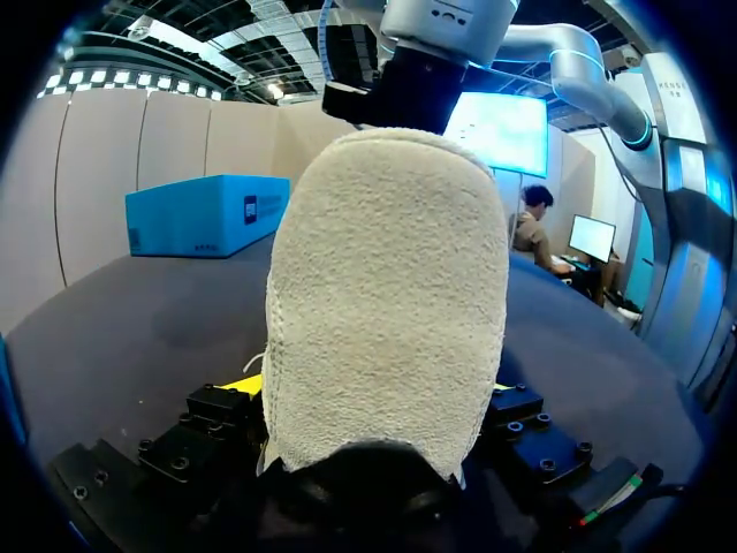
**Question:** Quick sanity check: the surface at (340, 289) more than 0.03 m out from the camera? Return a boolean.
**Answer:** true

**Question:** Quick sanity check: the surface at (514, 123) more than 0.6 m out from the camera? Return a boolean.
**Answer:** true

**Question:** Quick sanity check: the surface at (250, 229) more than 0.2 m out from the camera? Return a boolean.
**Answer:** true

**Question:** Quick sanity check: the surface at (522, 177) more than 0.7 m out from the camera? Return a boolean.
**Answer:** true

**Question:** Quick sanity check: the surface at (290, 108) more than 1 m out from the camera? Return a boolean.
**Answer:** true

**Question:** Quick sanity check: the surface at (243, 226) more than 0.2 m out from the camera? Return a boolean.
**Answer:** true

